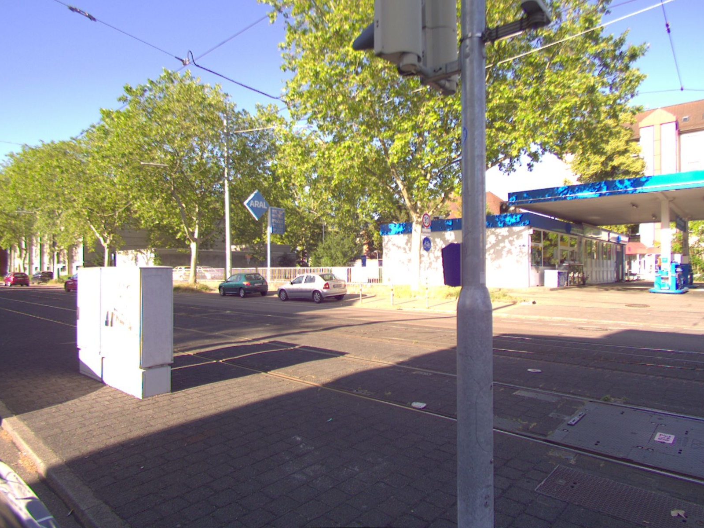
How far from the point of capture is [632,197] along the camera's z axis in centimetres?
2112

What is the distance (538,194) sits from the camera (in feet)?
72.4

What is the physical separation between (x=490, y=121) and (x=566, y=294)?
788 inches

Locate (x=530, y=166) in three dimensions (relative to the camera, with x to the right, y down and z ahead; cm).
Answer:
(843, -444, 2056)

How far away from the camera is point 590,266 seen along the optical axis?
1252 inches

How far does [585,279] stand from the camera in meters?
26.8

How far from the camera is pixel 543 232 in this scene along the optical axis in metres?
24.3

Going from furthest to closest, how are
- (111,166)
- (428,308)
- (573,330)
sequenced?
(111,166) → (428,308) → (573,330)

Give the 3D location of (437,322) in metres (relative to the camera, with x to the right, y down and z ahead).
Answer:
(2.30, 1.55, 11.85)

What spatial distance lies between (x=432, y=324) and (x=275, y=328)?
3964mm

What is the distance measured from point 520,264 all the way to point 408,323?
538 inches

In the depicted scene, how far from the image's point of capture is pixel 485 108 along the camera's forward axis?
6.19 feet

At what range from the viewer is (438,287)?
21.4 meters

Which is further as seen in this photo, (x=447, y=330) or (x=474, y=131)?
(x=447, y=330)

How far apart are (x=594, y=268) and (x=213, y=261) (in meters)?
38.3

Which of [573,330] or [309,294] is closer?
[573,330]

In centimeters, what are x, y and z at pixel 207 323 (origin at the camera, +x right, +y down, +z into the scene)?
(-372, 150, 1140)

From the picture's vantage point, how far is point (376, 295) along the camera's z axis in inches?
887

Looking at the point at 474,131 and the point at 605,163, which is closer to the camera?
the point at 474,131

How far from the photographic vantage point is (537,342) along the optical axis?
8.07 metres

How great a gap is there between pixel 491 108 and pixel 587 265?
1312 inches

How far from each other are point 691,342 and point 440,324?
508cm

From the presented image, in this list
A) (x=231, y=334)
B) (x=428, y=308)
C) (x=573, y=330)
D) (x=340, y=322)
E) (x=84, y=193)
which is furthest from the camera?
(x=84, y=193)
